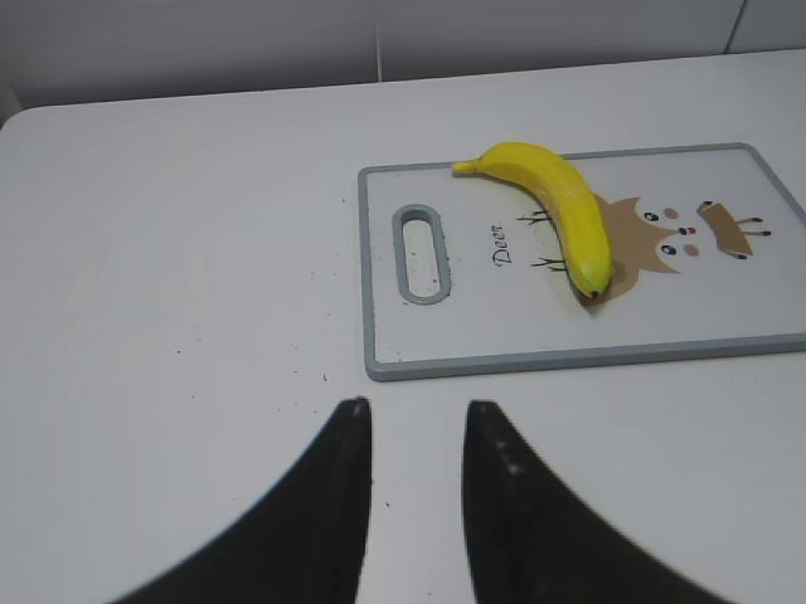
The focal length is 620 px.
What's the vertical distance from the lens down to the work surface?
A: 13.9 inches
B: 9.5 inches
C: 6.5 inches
A
